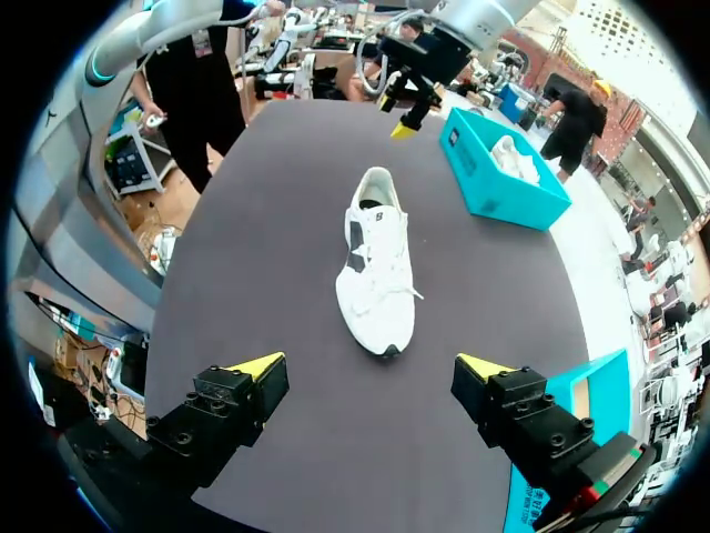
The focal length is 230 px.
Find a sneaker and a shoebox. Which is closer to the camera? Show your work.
Sneaker: pixel (375, 293), depth ≈ 30.6 cm
Shoebox: pixel (494, 194), depth ≈ 45.8 cm
Comparison: 30.6 < 45.8
Closer to the camera: sneaker
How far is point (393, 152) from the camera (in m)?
0.590
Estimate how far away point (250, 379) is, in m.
0.075
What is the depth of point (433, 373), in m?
0.331
